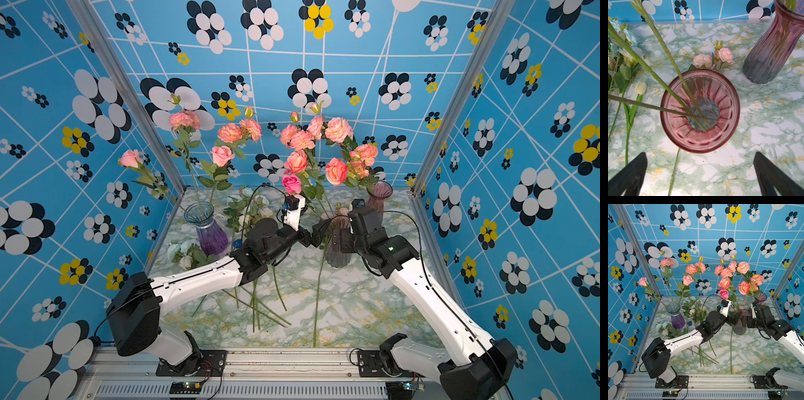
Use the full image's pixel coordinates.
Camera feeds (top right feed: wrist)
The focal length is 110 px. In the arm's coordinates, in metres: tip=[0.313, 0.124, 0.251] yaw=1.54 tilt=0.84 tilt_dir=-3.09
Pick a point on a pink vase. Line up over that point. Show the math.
Pink vase: at (687, 138)
Going straight down, the gripper lands at: (700, 154)
Error right in the image ≈ -0.015 m
Error up in the image ≈ 0.016 m
Image right, in the arm's axes = (cos(yaw), sin(yaw)) = (cos(1.54), sin(1.54)) = (0.031, 1.000)
Image up, in the arm's axes = (-sin(yaw), cos(yaw)) = (-1.000, 0.031)
Move = error right * image right + error up * image up = -0.015 * (0.031, 1.000) + 0.016 * (-1.000, 0.031) = (-0.016, -0.015) m
Target = tip + move = (0.313, 0.124) + (-0.016, -0.015) = (0.297, 0.109) m
Length of the move = sqrt((-0.016)^2 + (-0.015)^2) = 0.022 m
Lined up before moving (within 0.02 m)? 0.022 >= 0.02, so no
